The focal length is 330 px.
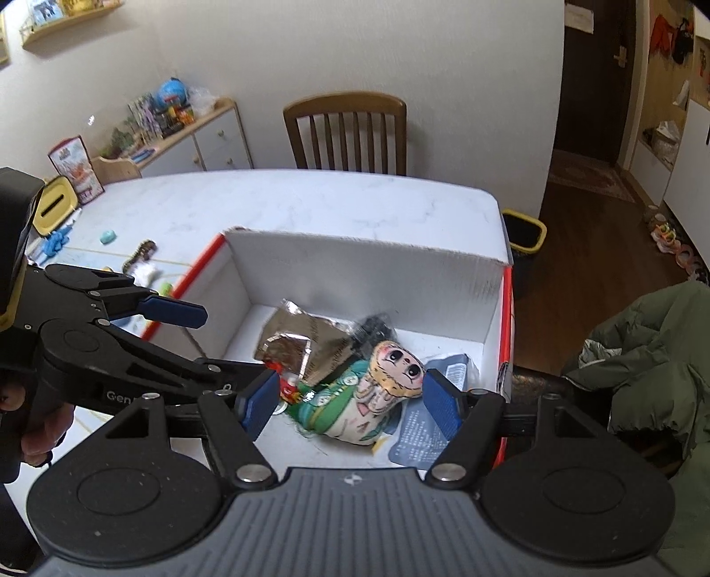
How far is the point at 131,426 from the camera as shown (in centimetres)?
6.9

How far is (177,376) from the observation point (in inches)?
5.16

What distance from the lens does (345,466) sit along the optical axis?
0.253 m

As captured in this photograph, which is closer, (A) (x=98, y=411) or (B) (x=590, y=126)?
(A) (x=98, y=411)

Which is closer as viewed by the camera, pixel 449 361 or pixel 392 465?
pixel 392 465

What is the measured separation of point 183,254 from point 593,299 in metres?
1.552

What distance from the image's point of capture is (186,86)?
1156mm

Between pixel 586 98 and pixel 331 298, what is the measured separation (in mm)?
2786

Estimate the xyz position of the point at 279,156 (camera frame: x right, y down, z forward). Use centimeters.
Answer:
(-31.9, -62.0, 136.0)

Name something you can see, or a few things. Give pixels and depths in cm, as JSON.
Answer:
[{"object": "plush doll", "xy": [382, 391], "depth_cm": 24.4}]

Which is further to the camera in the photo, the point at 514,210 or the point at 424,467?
the point at 514,210

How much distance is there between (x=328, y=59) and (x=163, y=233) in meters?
0.902

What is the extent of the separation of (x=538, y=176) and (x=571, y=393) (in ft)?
2.953

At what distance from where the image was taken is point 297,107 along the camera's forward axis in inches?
40.92

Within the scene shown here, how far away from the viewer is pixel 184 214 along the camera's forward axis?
23.31 inches

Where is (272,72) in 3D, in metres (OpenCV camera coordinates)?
(-0.311, -0.884, 1.066)

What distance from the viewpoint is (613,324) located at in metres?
0.508

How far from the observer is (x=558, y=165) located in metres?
2.038
